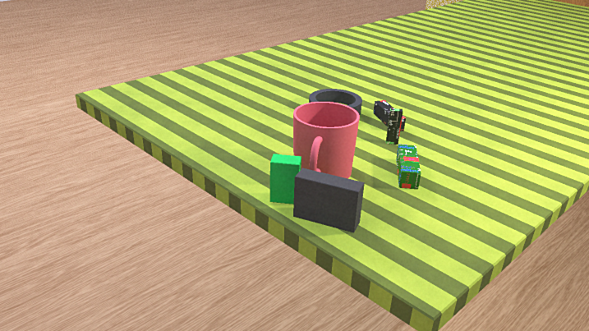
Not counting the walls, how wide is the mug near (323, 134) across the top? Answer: 0.088 m
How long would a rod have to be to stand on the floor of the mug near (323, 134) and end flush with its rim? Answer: 0.089 m
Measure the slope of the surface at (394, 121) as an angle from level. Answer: 90°
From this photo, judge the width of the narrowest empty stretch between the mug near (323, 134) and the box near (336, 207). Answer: 0.024 m
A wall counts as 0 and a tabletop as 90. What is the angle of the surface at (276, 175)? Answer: 0°
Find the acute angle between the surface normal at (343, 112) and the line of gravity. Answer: 88°
